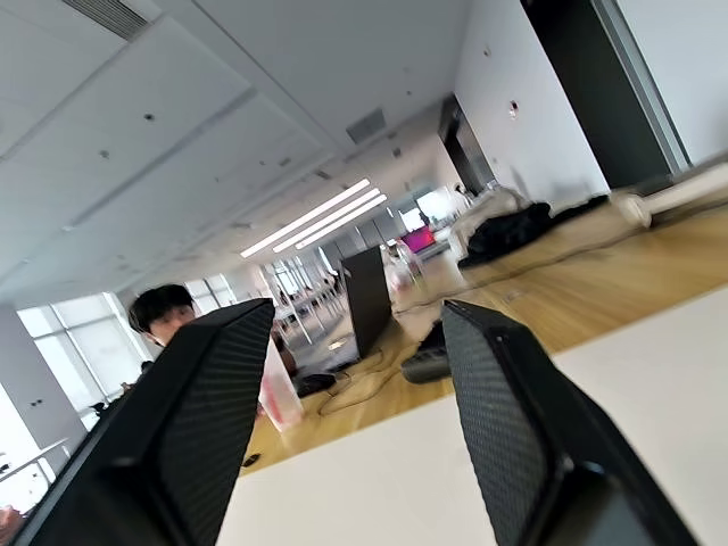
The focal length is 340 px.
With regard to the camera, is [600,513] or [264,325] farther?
[264,325]

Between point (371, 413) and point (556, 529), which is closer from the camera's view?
point (556, 529)

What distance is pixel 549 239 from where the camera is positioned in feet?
3.162

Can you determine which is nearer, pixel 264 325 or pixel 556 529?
pixel 556 529

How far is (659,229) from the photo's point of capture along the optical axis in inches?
24.44

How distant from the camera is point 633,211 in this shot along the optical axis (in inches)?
24.94

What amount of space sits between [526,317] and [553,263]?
26.8cm

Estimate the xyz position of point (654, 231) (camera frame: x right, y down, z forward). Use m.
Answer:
(0.522, -0.109, 0.622)

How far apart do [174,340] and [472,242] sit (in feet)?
4.528

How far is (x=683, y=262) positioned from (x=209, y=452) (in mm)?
618

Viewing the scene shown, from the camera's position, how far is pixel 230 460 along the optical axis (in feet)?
0.248

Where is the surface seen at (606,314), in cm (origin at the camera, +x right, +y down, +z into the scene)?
(30.9, 2.9, 44.3)

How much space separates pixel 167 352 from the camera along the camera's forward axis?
68mm

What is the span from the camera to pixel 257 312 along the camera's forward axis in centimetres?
9.0

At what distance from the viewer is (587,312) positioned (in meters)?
0.475

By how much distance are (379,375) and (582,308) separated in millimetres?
350

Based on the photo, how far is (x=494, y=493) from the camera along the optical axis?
0.071 m

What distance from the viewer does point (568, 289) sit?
58.1cm

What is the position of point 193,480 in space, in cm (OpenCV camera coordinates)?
(-3.1, 3.4, 6.3)

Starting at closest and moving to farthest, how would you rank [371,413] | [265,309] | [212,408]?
[212,408] → [265,309] → [371,413]

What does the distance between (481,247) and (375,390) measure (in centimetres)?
89.9

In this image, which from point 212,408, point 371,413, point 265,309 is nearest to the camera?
point 212,408

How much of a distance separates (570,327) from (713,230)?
0.931ft
